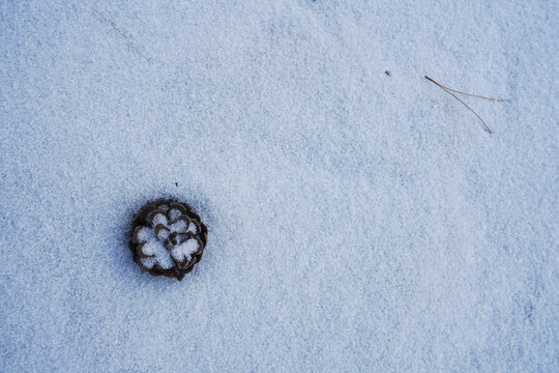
The z-distance from the camera to point (369, 263) is 10.2 inches.
The z-distance from the camera to the pine cone at (168, 238) is 9.3 inches.
The z-distance from the camera to point (519, 288) is 10.4 inches.
